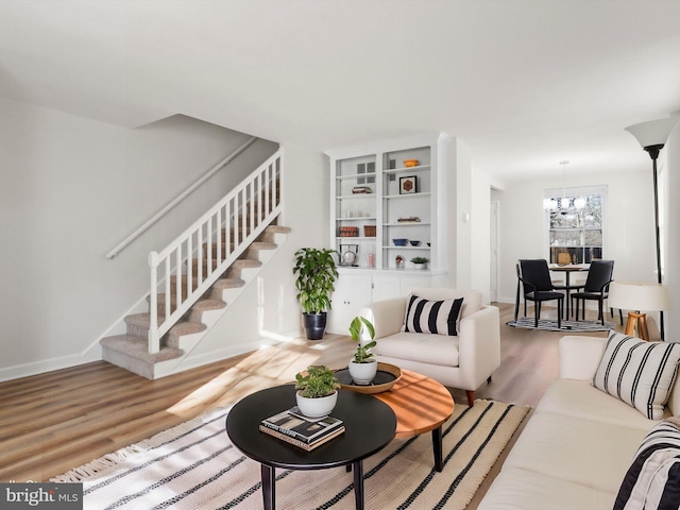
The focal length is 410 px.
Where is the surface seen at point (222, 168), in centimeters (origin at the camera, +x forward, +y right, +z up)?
(555, -160, 118)

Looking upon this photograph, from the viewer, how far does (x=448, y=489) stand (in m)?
1.90

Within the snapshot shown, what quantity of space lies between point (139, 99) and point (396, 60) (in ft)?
7.54

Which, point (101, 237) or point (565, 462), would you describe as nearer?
point (565, 462)

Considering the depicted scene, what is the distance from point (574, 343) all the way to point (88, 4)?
3.28m

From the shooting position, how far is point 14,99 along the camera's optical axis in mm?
3701

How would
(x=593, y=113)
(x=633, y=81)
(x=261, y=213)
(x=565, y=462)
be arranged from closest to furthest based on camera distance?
1. (x=565, y=462)
2. (x=633, y=81)
3. (x=593, y=113)
4. (x=261, y=213)

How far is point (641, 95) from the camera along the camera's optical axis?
11.7 ft

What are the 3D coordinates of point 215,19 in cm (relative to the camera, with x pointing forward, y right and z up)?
(236, -72, 136)

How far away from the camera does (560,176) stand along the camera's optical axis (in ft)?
24.9

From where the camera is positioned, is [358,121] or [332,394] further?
[358,121]

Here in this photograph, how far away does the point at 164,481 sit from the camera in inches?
77.9

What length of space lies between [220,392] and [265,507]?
183cm

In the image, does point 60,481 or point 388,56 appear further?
point 388,56

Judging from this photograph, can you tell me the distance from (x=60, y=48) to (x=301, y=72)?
162 centimetres

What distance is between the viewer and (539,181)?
313 inches

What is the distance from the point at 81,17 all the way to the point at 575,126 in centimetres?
463

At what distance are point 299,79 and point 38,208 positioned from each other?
2.77 metres

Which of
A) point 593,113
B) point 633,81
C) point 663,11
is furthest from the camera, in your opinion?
point 593,113

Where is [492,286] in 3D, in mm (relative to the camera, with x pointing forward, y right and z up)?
(8391, 3137, -645)

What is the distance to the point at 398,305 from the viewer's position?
361 centimetres

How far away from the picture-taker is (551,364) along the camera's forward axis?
13.0ft

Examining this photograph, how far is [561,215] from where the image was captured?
786 centimetres
